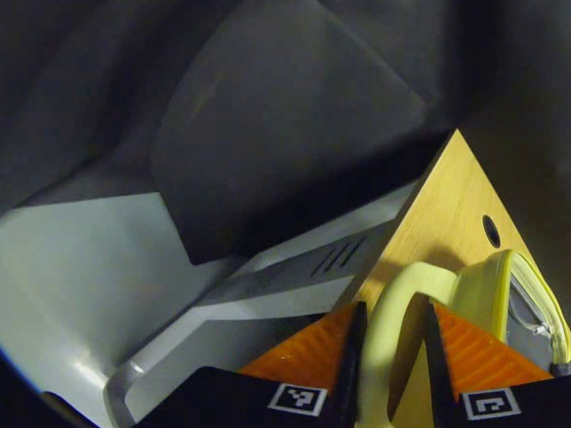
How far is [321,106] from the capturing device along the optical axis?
457mm

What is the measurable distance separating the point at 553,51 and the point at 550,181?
24.2 centimetres

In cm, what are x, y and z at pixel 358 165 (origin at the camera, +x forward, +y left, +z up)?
(53.5, -12.8, 9.8)

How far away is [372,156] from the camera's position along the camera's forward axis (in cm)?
51.5

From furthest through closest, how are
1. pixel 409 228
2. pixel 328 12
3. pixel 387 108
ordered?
pixel 387 108 > pixel 328 12 > pixel 409 228

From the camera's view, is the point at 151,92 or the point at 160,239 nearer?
the point at 151,92

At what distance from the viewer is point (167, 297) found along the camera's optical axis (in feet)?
2.54

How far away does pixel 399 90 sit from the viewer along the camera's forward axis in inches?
16.28

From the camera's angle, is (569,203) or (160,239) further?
(160,239)

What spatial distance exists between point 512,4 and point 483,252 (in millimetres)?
377

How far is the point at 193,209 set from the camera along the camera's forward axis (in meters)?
0.69

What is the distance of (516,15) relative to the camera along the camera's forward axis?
0.24 meters

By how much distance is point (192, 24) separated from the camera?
0.36 metres

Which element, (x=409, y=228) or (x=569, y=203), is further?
(x=569, y=203)

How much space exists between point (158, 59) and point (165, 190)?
338mm

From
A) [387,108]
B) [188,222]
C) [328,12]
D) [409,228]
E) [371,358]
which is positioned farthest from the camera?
[188,222]

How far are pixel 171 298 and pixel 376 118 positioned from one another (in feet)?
2.32

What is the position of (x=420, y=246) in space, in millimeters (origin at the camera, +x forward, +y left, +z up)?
(236, -107, -32)

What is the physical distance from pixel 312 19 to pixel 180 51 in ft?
0.69

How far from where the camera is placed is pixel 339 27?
1.169 feet

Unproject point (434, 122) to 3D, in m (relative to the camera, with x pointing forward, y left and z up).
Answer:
(0.438, -0.234, 0.168)

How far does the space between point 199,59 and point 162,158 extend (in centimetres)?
25.0

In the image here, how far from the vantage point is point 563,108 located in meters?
0.27
